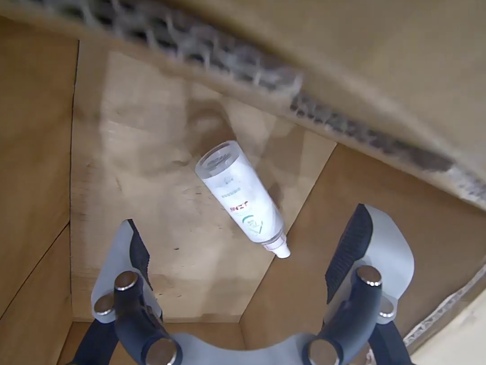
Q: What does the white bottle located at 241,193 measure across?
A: 38 millimeters
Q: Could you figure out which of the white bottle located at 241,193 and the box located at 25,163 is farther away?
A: The white bottle
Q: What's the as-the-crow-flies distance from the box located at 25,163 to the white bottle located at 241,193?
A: 131 millimeters
